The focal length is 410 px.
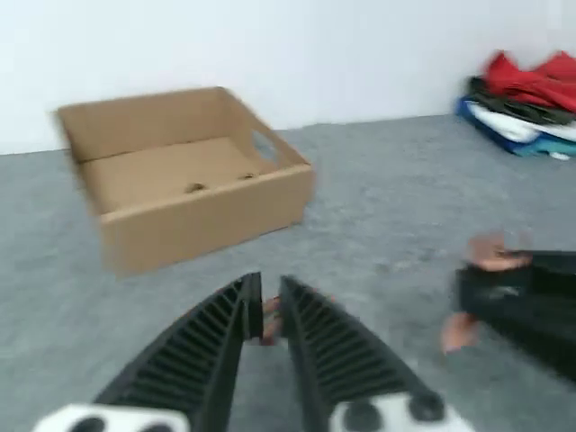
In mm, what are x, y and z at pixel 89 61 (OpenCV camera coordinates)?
(-205, -161, 425)

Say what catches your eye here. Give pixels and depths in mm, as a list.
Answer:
- cardboard box [193,221]: 332 mm

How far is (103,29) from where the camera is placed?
41.1 cm

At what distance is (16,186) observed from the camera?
39.9 centimetres

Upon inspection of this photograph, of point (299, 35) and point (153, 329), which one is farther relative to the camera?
point (299, 35)

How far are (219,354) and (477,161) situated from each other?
0.56 metres

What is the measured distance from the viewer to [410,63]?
1.957 feet

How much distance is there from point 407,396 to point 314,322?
1.25 inches

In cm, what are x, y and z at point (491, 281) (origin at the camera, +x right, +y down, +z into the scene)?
(8.8, 2.8, 17.5)

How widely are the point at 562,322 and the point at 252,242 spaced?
270 millimetres

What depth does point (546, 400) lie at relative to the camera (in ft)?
0.99

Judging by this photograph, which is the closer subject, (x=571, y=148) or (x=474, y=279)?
(x=474, y=279)

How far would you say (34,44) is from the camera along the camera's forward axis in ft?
1.29

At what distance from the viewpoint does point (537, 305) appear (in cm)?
16.1

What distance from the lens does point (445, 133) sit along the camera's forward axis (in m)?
0.62

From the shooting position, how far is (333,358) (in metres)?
0.09

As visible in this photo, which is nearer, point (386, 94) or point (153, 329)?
point (153, 329)

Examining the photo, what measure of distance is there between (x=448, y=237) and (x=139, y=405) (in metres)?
0.40
